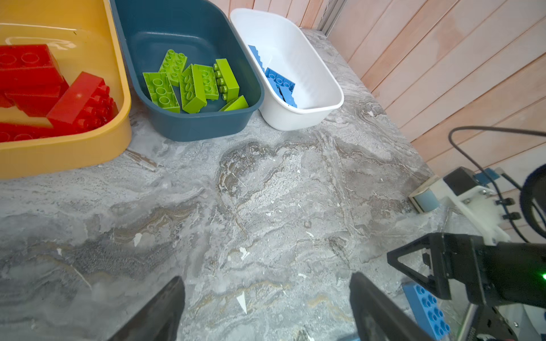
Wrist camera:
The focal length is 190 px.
> If the blue brick seen at [285, 91] drifted to the left in the image, would it gain clearance from the light blue lego seen at [423, 302]?
A. no
B. yes
B
> Hit the light blue lego seen at [423, 302] from its left side, as seen in the image: would it move toward the picture's middle?
A. no
B. yes
A
